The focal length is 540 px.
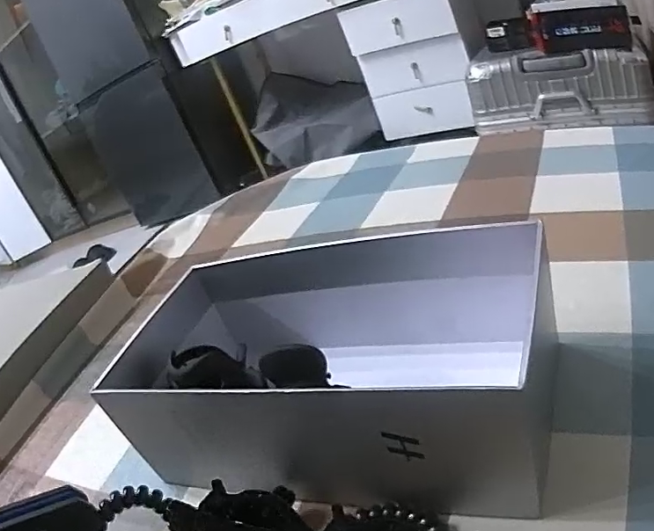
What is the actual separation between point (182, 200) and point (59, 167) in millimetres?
830

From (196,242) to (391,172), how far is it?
0.651ft

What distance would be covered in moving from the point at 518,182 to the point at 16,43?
256.0cm

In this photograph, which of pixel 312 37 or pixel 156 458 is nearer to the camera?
pixel 156 458

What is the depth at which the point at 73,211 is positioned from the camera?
2.624 meters

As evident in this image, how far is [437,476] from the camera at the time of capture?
0.168 meters

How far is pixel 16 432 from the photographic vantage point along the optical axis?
34.6 cm

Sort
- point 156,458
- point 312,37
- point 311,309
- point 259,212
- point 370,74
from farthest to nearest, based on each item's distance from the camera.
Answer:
1. point 312,37
2. point 370,74
3. point 259,212
4. point 311,309
5. point 156,458

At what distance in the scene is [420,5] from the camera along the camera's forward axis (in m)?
1.479

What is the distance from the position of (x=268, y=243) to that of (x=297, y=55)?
1.940 metres

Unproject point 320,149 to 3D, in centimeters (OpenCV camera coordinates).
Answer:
(-2.4, -41.8, 192.0)

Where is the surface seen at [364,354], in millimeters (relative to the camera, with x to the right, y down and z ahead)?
(20, 46, 277)

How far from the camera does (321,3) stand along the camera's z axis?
5.103 feet

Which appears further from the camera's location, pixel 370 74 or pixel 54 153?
pixel 54 153

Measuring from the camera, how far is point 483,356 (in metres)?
0.245

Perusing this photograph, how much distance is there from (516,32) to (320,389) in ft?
4.674

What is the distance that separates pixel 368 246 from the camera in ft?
0.812

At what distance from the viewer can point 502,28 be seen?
4.408 feet

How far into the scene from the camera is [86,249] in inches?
99.00

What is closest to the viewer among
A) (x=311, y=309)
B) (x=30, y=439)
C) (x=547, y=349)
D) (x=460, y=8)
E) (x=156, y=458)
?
(x=547, y=349)

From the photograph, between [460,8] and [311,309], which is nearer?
[311,309]

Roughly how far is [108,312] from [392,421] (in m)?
0.355

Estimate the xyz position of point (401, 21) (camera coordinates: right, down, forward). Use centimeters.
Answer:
(21.0, -75.5, 152.6)
